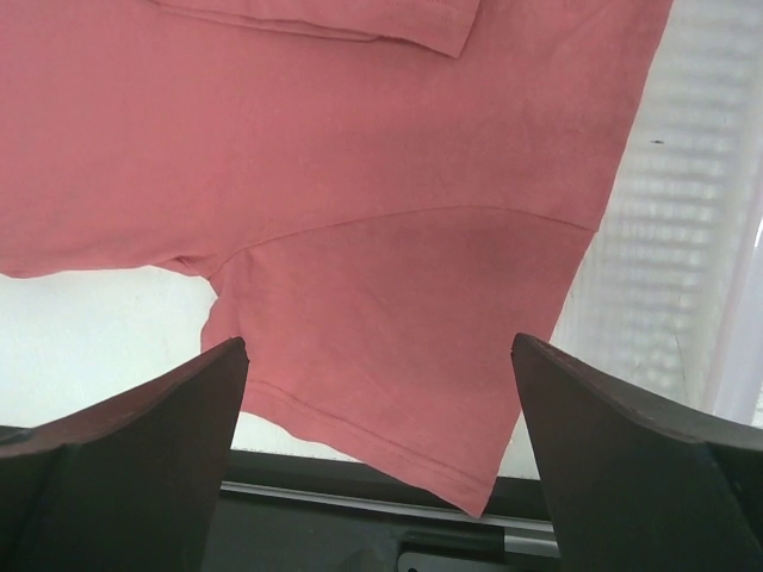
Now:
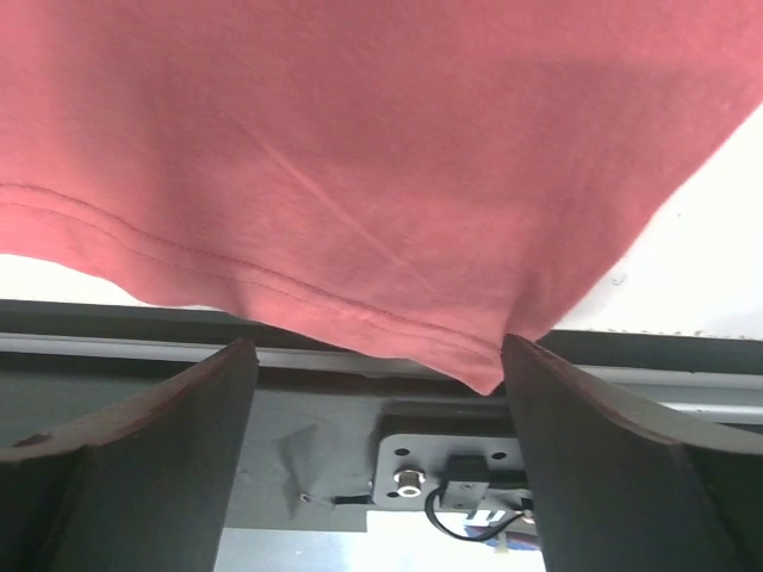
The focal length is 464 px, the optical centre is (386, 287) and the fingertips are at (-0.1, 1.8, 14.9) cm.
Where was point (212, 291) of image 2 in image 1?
[326, 434]
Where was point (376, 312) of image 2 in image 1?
[404, 449]
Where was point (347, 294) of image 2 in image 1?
[389, 437]
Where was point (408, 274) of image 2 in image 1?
[417, 426]
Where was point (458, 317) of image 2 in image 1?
[449, 454]
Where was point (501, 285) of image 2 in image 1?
[466, 433]
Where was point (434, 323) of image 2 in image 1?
[436, 459]
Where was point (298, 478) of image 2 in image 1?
out of view
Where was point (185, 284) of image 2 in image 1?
[314, 428]
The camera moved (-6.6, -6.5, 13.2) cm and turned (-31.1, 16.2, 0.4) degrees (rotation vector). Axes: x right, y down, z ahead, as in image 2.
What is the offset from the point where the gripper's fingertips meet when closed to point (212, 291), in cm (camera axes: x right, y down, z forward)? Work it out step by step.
Same point in image 1: (326, 434)
Lens distortion: small
Corrected for the turn = (326, 434) rotated by (31.1, -16.2, -0.4) degrees = (183, 176)
Parallax in y = 176 - 291 = -115 px
Pixels from centre = 176 - 287 = -111 px
Depth = (focal length * move down - pixels from centre * move ahead) / parallax = (464 * (-6.5) - (-111) * 13.2) / (-115) = (-3016 - (-1465.2)) / (-115) = -1550.8 / (-115) = 13.5 cm
Right of the camera = (x - centre x) * depth / focal length = (212 - 386) * 13.5 / 464 = -5.1 cm
Down from the camera = (y - centre y) * depth / focal length = (291 - 287) * 13.5 / 464 = 0.1 cm
From the fingertips = (right, down, depth) - fingertips = (-5.1, 0.1, 13.5) - (-0.1, 1.8, 14.9) = (-5.0, -1.7, -1.4) cm
Would the fingertips close on that exact spot? no
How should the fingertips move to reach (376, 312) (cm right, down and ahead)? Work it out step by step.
Same point in image 1: (404, 449)
Lens distortion: small
Corrected for the turn = (404, 449) rotated by (31.1, -16.2, -0.4) degrees = (269, 189)
Parallax in y = 189 - 312 = -123 px
Pixels from centre = 189 - 287 = -98 px
Depth = (focal length * move down - pixels from centre * move ahead) / parallax = (464 * (-6.5) - (-98) * 13.2) / (-123) = (-3016 - (-1293.6)) / (-123) = -1722.4 / (-123) = 14.0 cm
Right of the camera = (x - centre x) * depth / focal length = (376 - 386) * 14.0 / 464 = -0.3 cm
Down from the camera = (y - centre y) * depth / focal length = (312 - 287) * 14.0 / 464 = 0.8 cm
From the fingertips = (right, down, depth) - fingertips = (-0.3, 0.8, 14.0) - (-0.1, 1.8, 14.9) = (-0.2, -1.0, -0.9) cm
Would the fingertips close on that exact spot? maybe
